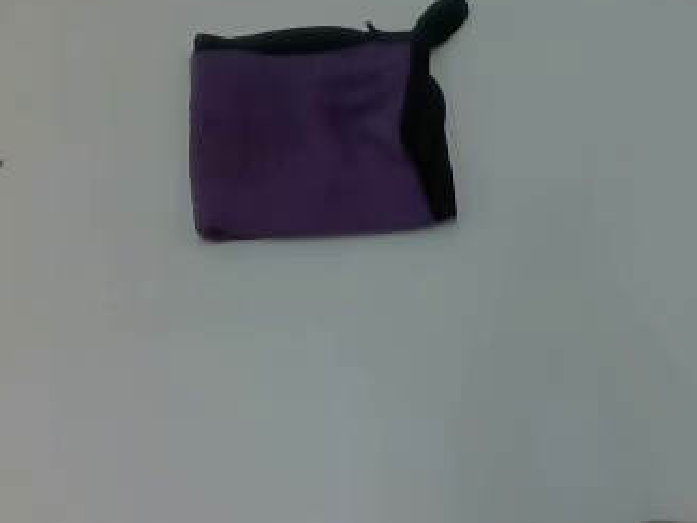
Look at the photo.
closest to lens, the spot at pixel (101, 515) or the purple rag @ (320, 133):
The spot at pixel (101, 515).
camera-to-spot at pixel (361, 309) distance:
0.536 m.
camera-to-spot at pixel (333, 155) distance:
0.572 m.
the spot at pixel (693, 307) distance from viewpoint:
0.524 m.
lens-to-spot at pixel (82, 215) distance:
0.574 m.
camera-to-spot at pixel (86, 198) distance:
0.579 m.
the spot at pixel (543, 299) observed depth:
0.532 m.
